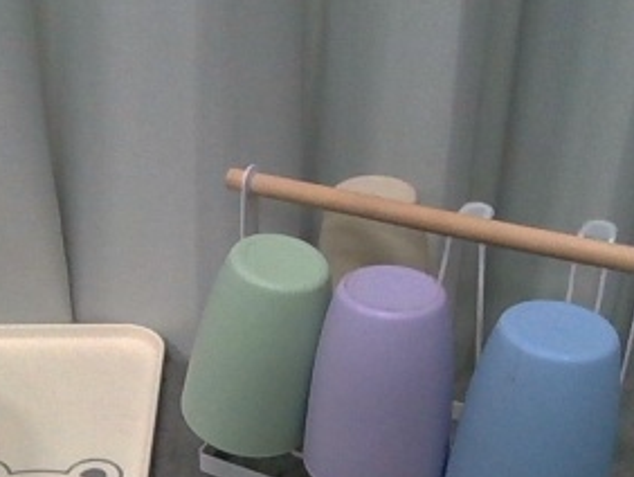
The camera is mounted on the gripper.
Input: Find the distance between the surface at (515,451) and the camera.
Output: 40.4cm
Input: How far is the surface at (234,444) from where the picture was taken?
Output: 47.9cm
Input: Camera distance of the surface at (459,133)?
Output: 62.0cm
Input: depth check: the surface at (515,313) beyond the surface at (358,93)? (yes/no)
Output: no
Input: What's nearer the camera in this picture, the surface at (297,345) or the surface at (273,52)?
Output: the surface at (297,345)
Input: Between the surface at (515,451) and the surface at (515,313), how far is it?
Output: 6.3cm
